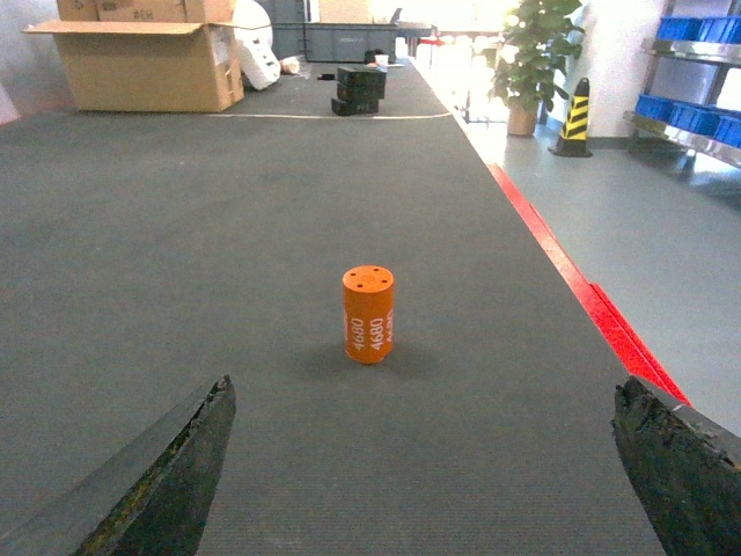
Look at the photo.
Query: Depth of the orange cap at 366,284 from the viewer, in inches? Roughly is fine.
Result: 16 inches
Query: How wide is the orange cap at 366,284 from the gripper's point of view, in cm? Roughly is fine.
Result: 4 centimetres
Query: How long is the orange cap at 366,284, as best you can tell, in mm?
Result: 89 millimetres
